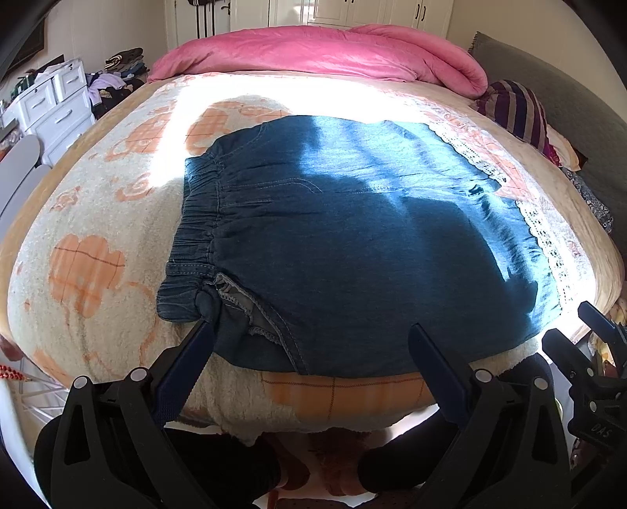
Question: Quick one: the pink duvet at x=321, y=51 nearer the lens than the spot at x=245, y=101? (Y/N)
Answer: N

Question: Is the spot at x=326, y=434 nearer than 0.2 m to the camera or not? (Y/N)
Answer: N

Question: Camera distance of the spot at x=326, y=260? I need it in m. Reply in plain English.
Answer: Depth: 0.187 m.

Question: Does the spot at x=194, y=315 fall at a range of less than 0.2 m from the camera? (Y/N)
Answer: Y

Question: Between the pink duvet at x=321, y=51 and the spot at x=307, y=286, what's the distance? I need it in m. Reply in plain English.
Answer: I'd say 0.847 m.

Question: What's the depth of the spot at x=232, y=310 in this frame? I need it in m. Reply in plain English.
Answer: Roughly 0.147 m.

